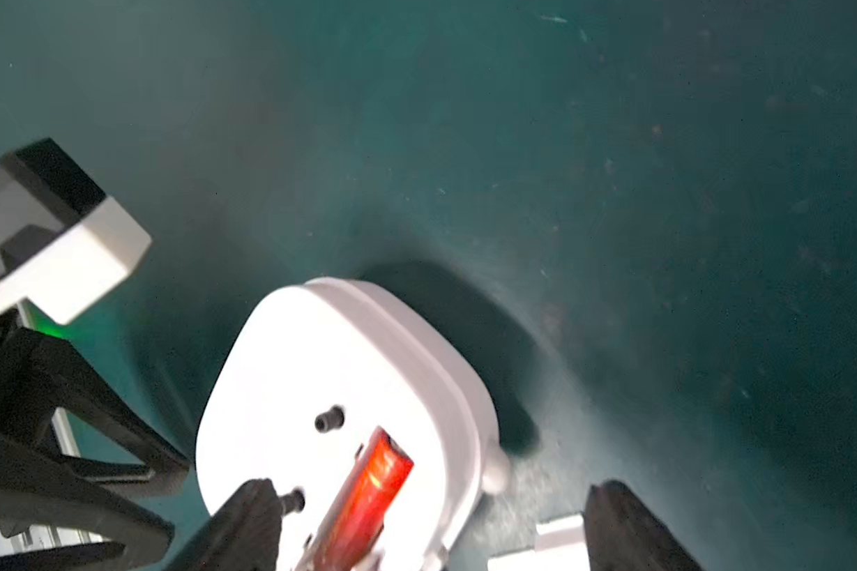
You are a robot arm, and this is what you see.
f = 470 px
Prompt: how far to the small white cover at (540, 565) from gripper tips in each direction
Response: The fingertips need to go 3.9 centimetres right, 6.4 centimetres down and 2.9 centimetres forward.

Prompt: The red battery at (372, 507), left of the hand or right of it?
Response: It's left for the red battery at (372, 507).

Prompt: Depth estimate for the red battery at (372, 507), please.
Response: 13.4 centimetres.

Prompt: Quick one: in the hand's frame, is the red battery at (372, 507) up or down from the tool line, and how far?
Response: In gripper coordinates, the vertical correction needed to align with the red battery at (372, 507) is 3.5 centimetres down.

